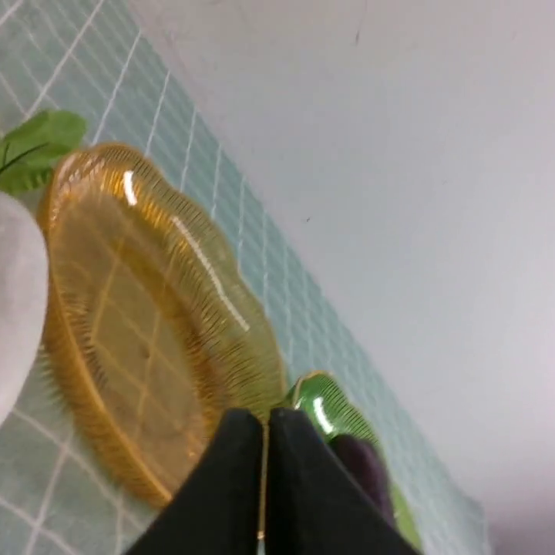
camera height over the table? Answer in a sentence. The camera is at 20.7 centimetres.
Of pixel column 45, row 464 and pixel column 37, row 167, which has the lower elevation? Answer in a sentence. Pixel column 45, row 464 is lower.
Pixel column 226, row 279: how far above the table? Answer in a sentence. Its height is 3.5 centimetres.
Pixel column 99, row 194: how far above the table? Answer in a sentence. Its height is 1.5 centimetres.
